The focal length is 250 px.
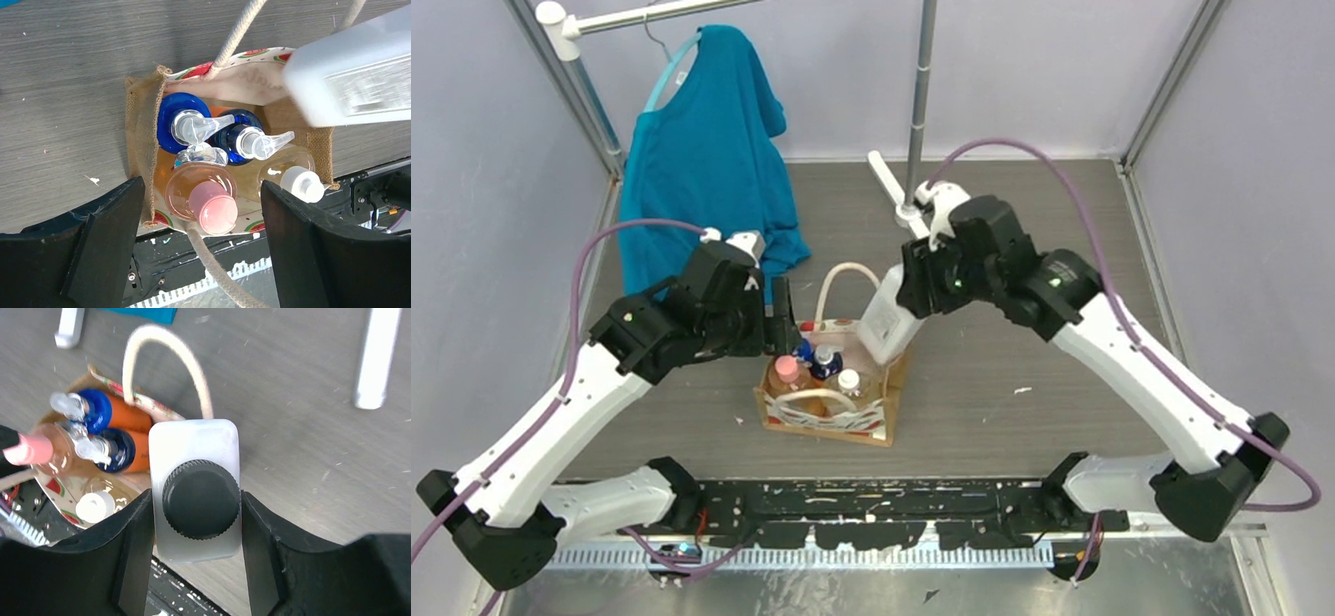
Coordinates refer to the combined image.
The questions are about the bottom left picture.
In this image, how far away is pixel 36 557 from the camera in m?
0.043

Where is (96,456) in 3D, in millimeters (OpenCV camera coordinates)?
(-107, -8, 252)

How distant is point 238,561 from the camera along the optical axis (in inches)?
15.63

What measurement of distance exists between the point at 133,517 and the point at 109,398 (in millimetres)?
243

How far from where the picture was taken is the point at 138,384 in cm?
43.2

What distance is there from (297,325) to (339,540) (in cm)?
32.3

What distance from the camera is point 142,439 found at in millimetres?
321

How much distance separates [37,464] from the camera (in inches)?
10.91

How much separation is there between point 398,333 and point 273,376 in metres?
0.169

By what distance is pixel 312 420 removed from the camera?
36.9 centimetres

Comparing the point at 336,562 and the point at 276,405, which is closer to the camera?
the point at 336,562

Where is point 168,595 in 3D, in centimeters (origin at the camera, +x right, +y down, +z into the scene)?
(-5.7, 22.1, 42.5)

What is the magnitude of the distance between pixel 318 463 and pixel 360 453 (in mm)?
57

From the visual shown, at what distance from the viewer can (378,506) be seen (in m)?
0.350

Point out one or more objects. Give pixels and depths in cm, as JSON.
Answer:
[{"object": "whitish bottle", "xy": [193, 439], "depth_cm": 12.3}]

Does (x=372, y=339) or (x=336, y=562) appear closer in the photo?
(x=336, y=562)

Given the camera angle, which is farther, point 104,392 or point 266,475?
point 266,475

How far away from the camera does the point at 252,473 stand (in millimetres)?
390
